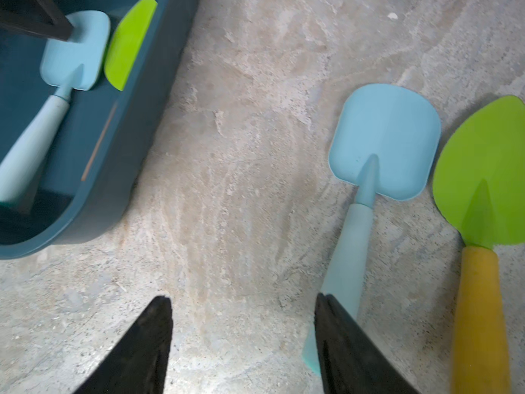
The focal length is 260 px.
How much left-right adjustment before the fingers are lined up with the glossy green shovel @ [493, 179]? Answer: 184 millimeters to the right.
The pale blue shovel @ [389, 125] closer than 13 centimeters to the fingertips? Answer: No.
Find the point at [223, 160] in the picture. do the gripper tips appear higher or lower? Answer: Lower.
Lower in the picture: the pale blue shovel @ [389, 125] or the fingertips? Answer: The fingertips.
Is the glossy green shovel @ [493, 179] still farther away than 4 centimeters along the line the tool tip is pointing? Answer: Yes.
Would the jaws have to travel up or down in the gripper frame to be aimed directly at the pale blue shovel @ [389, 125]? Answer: Up.
